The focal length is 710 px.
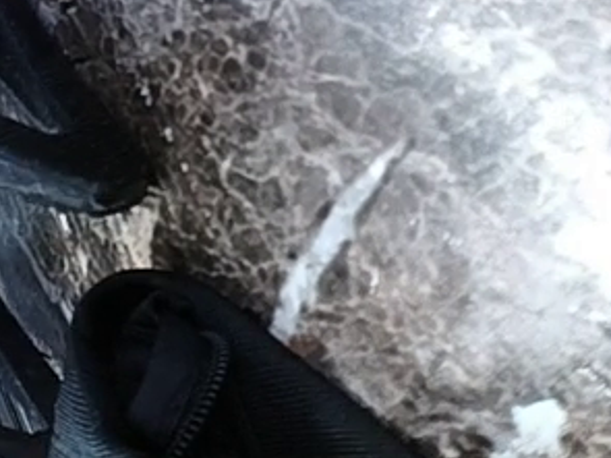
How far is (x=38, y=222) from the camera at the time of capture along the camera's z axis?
6.41 inches

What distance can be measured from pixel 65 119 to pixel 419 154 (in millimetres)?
67

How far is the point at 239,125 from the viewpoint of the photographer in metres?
0.092

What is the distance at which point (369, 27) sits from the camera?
0.071m

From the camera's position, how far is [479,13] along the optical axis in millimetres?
61

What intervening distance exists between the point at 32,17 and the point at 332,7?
0.263 feet

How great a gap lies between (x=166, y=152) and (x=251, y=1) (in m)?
0.033

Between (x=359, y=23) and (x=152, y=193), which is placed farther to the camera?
(x=152, y=193)

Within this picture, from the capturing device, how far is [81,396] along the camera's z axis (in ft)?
0.308

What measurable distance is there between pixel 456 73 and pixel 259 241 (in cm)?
4.0

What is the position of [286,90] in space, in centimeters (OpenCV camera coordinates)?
(-0.2, -1.6, 8.4)

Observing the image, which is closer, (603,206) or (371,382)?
(603,206)

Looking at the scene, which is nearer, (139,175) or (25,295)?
(139,175)

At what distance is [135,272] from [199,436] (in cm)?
3.0

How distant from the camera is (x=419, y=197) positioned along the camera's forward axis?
72 millimetres

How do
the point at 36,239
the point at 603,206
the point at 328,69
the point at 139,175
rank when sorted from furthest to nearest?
1. the point at 36,239
2. the point at 139,175
3. the point at 328,69
4. the point at 603,206

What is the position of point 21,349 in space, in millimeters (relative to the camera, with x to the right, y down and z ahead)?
(-69, 31, 165)

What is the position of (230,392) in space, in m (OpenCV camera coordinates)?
(-0.010, 0.023, 0.096)

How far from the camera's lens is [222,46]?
0.091m

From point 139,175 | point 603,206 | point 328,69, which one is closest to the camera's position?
point 603,206

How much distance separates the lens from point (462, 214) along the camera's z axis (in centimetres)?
6.8

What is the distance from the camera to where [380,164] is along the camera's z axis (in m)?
0.075

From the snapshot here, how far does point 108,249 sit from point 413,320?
3.02 inches
